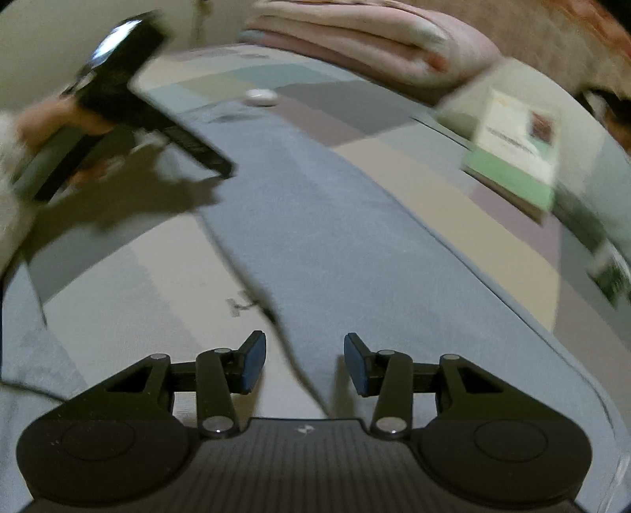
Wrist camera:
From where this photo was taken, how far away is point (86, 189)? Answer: around 24.4 centimeters
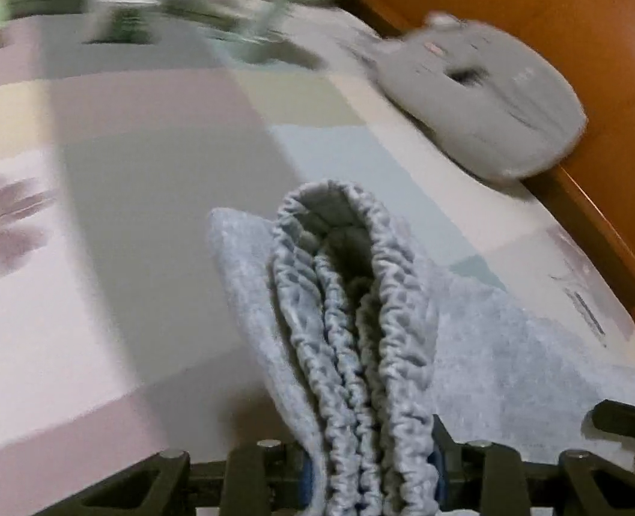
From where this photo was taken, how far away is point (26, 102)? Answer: around 35.2 centimeters
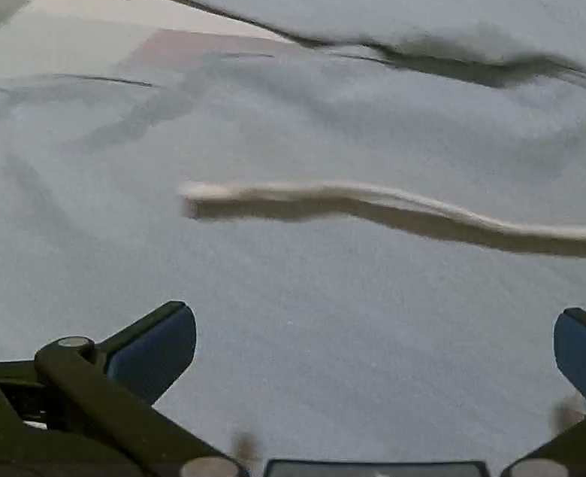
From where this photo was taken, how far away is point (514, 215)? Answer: around 22.1 centimeters
